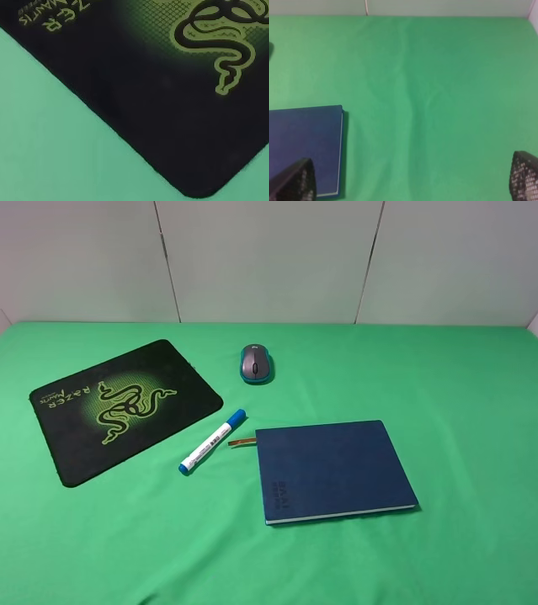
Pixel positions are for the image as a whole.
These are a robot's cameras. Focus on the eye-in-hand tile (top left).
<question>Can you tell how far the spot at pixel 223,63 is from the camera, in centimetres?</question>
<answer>Estimated at 44.2 cm.</answer>
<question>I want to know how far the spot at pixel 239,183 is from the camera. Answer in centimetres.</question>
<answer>Somewhere near 39.0 cm.</answer>
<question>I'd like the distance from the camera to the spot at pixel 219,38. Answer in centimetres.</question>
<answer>45.6 cm from the camera.</answer>
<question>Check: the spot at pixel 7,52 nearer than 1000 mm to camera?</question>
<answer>yes</answer>
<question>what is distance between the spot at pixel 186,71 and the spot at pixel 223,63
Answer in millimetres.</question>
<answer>Looks like 28 mm.</answer>
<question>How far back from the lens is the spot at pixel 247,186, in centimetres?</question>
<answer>38.8 cm or so.</answer>
